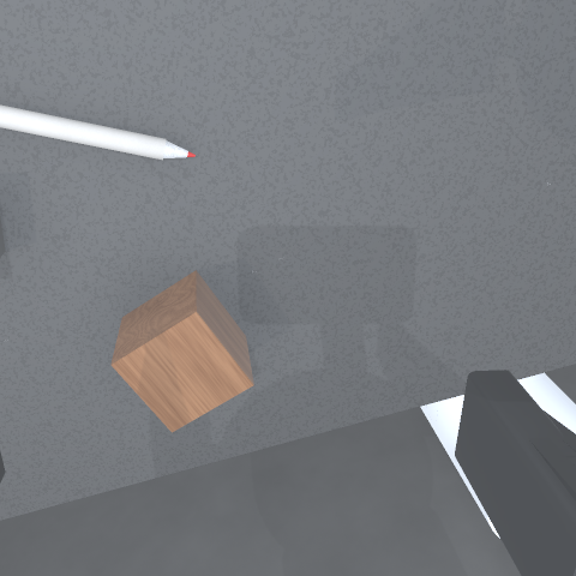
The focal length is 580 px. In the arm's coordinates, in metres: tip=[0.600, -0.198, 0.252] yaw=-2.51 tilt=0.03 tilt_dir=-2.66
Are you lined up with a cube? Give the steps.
Cube: at (183, 353)
Where the gripper would land: (206, 168)
Error right in the image ≈ -0.015 m
Error up in the image ≈ -0.072 m
Image right, in the arm's axes = (cos(yaw), sin(yaw)) = (cos(-2.51), sin(-2.51)) = (-0.807, -0.590)
Image up, in the arm's axes = (-sin(yaw), cos(yaw)) = (0.590, -0.807)
Move = error right · image right + error up · image up = -0.015 · (-0.807, -0.590) + (-0.072) · (0.590, -0.807) = (-0.030, 0.067) m
Target = tip + move = (0.600, -0.198) + (-0.030, 0.067) = (0.570, -0.131) m
Length of the move = √((-0.030)² + 0.067²) = 0.073 m
Lined up (within 0.02 m)? 0.073 ≥ 0.02, so no
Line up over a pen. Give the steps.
Pen: at (66, 129)
Where the gripper would land: (206, 168)
Error right in the image ≈ -0.060 m
Error up in the image ≈ 0.023 m
Image right, in the arm's axes = (cos(yaw), sin(yaw)) = (cos(-2.51), sin(-2.51)) = (-0.807, -0.590)
Image up, in the arm's axes = (-sin(yaw), cos(yaw)) = (0.590, -0.807)
Move = error right · image right + error up · image up = -0.060 · (-0.807, -0.590) + 0.023 · (0.590, -0.807) = (0.062, 0.017) m
Target = tip + move = (0.600, -0.198) + (0.062, 0.017) = (0.662, -0.181) m
Length of the move = √(0.062² + 0.017²) = 0.064 m
Lined up already (within 0.02 m)? 0.064 ≥ 0.02, so no
